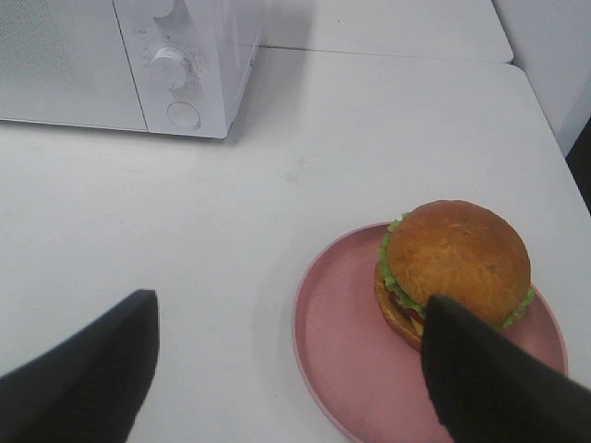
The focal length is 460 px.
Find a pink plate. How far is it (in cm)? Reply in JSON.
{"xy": [346, 370], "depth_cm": 35.9}
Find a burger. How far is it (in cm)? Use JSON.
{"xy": [452, 263], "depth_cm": 31.7}
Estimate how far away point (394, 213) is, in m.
0.48
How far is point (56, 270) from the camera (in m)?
0.43
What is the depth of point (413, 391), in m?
0.35
